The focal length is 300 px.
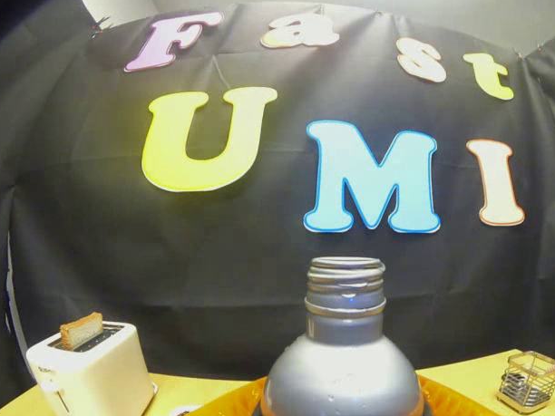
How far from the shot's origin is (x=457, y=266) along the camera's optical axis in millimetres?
591

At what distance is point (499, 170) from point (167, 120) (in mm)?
872

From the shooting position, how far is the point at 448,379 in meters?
0.412

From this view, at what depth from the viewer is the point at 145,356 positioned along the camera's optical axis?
0.534 meters

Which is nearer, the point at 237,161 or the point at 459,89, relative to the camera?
the point at 237,161

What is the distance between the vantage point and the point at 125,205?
596 mm

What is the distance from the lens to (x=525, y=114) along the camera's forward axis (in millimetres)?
732

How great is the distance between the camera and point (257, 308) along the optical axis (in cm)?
55.8

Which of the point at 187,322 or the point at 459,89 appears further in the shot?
the point at 459,89

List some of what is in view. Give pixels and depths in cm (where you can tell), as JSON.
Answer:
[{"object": "small glass cup", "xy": [528, 382]}, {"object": "white toaster", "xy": [92, 377]}, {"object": "uncapped silver-and-green soda bottle", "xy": [342, 404], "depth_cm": 7.0}]

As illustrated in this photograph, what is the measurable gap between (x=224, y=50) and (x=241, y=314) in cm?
76.8

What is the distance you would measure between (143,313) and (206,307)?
147 millimetres

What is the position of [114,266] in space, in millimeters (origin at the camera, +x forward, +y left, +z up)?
(571, 363, -123)

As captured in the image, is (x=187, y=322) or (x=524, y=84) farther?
(x=524, y=84)

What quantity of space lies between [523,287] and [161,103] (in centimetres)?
110.6

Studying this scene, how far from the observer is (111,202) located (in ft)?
1.959

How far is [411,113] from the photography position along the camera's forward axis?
0.678 metres

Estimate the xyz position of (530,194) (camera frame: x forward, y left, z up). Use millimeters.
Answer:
(658, -741, 91)
